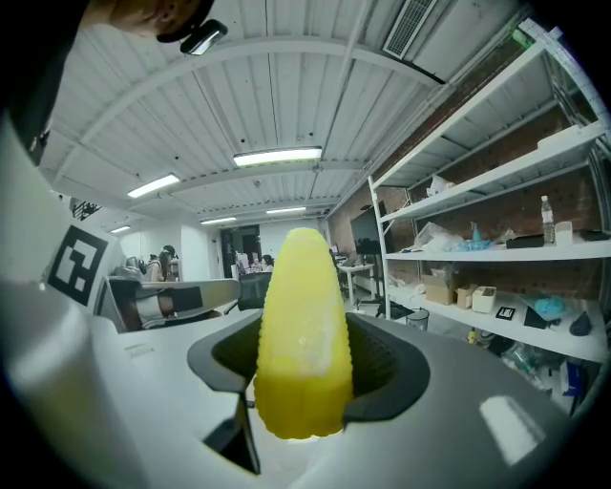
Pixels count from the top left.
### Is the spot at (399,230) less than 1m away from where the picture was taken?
No.

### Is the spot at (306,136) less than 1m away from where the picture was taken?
No.

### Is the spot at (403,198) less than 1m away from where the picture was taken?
No.

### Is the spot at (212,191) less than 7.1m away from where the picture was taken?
Yes.

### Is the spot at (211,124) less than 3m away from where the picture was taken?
Yes.

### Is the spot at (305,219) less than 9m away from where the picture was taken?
Yes.

